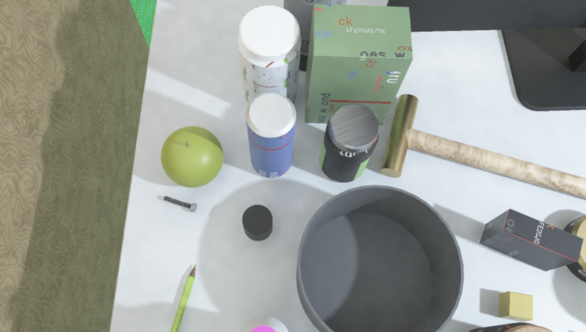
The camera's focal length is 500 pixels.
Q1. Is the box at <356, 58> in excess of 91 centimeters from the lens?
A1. No.

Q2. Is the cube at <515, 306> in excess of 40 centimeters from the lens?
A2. Yes.

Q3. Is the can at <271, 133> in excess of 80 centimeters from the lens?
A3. No.

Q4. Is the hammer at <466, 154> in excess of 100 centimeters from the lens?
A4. No.

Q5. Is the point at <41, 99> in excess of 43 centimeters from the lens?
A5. Yes.

